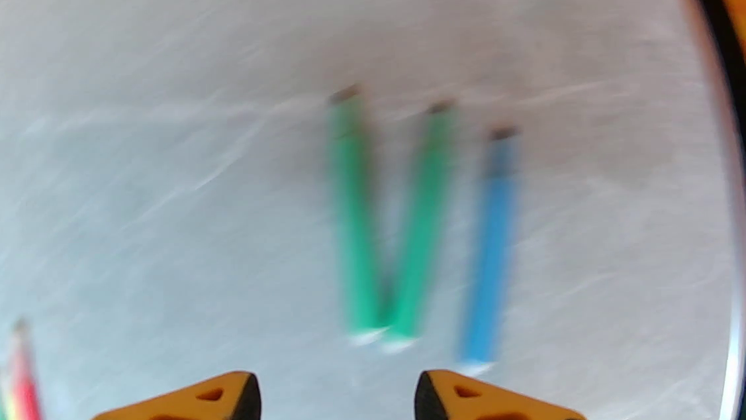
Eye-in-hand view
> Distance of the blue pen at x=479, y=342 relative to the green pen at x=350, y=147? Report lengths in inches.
4.6 in.
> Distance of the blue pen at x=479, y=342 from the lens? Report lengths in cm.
19.3 cm.
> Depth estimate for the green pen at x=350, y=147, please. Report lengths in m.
0.223 m.
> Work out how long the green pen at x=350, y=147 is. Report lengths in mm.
127 mm.
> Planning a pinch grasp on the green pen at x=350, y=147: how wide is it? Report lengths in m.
0.016 m.
